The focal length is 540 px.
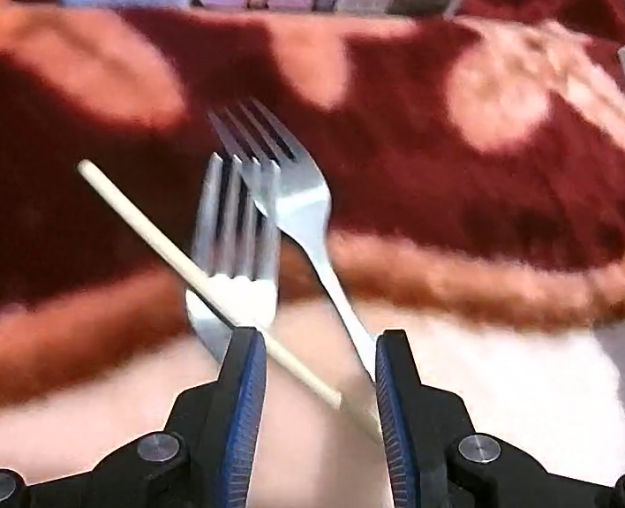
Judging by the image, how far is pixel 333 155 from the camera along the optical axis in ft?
0.59

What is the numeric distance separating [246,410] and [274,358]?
47 mm

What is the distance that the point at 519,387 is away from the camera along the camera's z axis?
161mm

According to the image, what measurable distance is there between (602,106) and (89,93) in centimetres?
23.2

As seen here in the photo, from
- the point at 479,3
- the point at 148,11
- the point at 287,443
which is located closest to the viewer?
the point at 287,443

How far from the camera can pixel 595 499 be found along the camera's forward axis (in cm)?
6.8

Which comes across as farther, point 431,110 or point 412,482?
point 431,110

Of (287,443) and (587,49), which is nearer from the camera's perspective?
(287,443)

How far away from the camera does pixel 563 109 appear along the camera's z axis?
229 mm

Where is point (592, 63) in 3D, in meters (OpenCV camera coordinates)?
(0.149, -0.098, 0.249)

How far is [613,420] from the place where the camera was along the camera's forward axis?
16.4cm

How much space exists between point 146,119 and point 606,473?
0.630 ft

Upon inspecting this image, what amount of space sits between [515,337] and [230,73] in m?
0.13

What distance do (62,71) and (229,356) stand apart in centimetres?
11.8

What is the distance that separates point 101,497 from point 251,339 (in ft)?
0.18

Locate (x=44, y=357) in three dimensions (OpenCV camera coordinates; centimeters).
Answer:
(-7.0, 2.8, 12.9)

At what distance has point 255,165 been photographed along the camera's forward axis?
6.40 inches

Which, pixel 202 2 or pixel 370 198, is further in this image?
pixel 202 2

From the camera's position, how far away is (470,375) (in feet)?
0.52

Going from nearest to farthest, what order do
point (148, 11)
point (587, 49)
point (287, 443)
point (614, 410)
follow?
1. point (287, 443)
2. point (614, 410)
3. point (148, 11)
4. point (587, 49)

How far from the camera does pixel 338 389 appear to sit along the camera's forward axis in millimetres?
147

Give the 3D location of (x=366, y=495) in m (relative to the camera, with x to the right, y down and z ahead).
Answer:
(0.014, 0.065, 0.136)

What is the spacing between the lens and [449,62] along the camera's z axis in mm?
218
